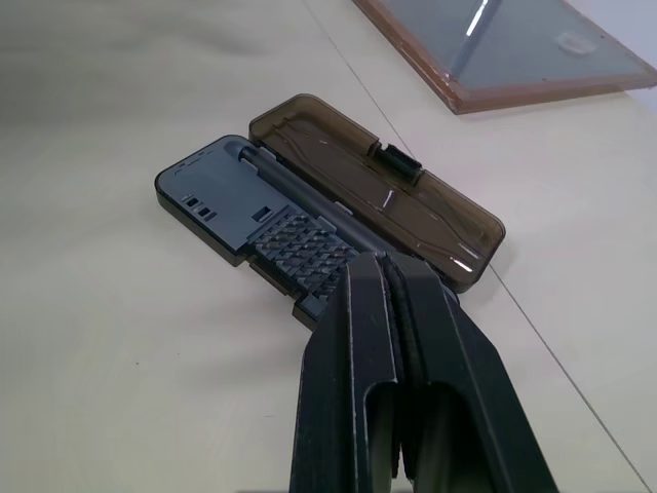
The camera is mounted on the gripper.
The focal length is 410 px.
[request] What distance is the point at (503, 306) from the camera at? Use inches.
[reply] 10.8 inches
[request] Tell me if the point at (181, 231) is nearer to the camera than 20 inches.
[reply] Yes
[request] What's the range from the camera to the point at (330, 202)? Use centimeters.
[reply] 27.6 centimeters
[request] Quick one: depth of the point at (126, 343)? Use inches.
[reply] 8.1 inches
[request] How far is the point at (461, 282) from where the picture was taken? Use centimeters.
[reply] 27.1 centimeters
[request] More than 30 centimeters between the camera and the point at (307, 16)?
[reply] Yes
